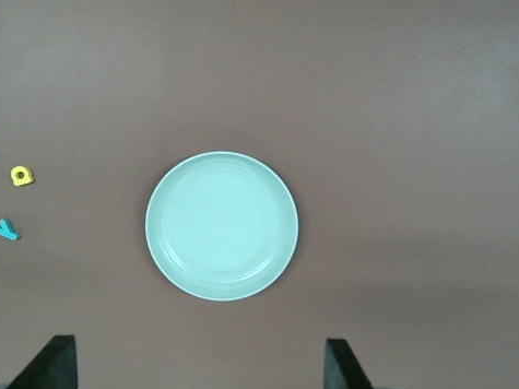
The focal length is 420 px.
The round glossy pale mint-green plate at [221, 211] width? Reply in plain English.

Edge to edge, the round glossy pale mint-green plate at [221, 211] spans 7.8 in.

